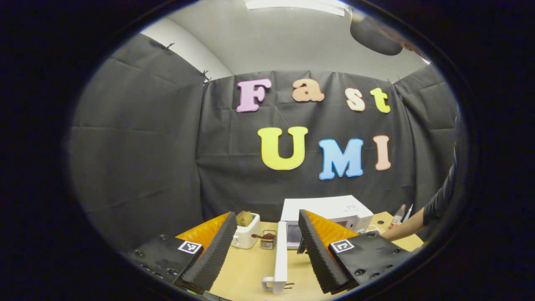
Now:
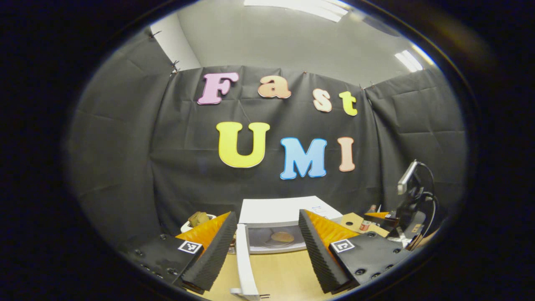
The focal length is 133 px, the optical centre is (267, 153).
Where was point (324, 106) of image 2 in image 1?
[357, 105]
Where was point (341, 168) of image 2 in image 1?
[377, 167]
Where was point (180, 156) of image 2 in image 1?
[226, 161]
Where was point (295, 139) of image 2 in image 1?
[332, 140]
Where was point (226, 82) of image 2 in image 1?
[260, 88]
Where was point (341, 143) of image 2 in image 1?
[376, 142]
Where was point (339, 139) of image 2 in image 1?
[375, 138]
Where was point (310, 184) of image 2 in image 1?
[348, 183]
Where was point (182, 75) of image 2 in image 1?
[215, 84]
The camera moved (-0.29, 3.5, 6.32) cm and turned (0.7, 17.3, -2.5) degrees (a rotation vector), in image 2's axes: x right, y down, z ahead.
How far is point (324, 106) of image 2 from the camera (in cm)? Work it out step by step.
Same point in image 1: (357, 105)
Lens distortion: too large to triangulate
Estimated depth ≈ 100.2 cm
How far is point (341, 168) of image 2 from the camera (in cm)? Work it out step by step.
Same point in image 1: (377, 167)
Lens distortion: too large to triangulate
Estimated depth ≈ 94.2 cm
